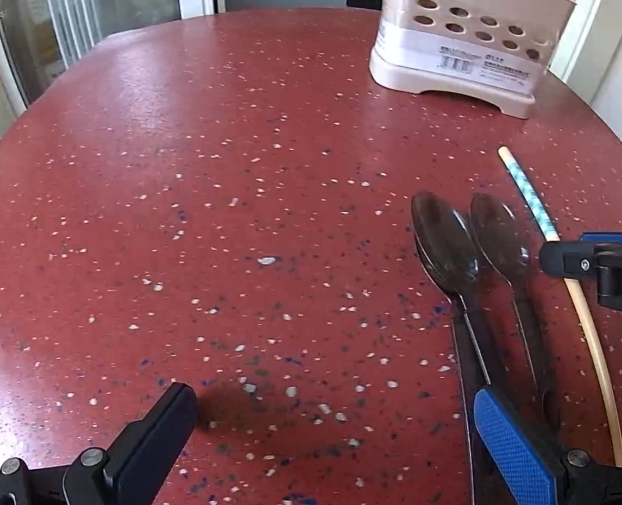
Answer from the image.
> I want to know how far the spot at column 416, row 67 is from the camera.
about 8.2 in
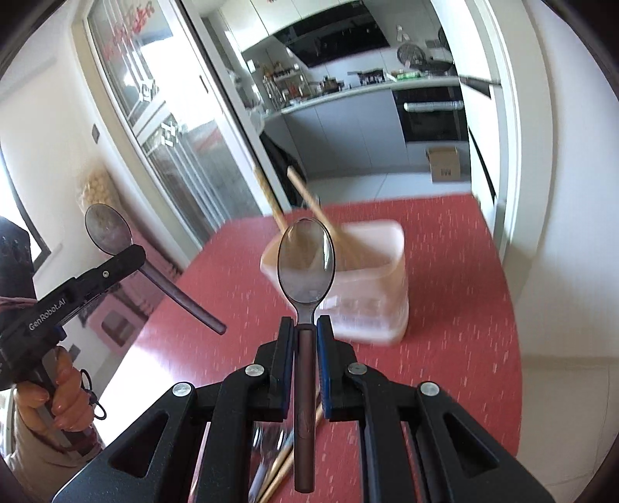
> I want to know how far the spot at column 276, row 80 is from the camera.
about 77.6 in
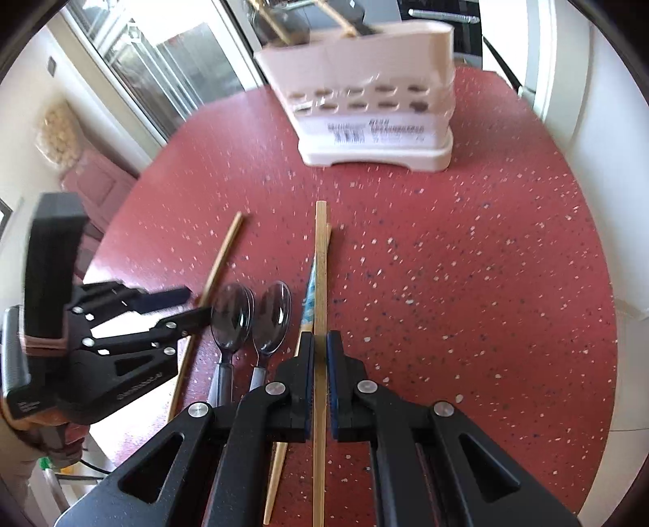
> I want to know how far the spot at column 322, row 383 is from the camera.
about 4.6 in
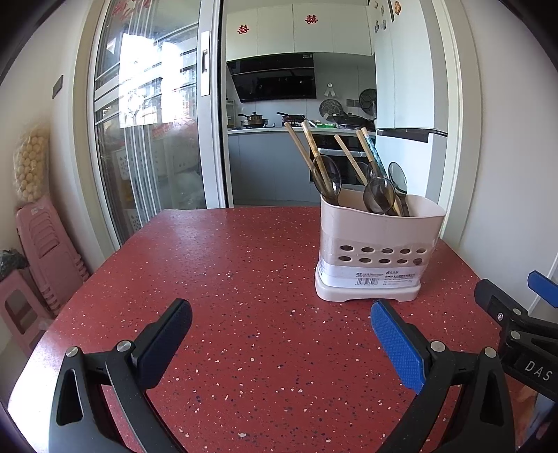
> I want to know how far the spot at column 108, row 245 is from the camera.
about 34.1 in
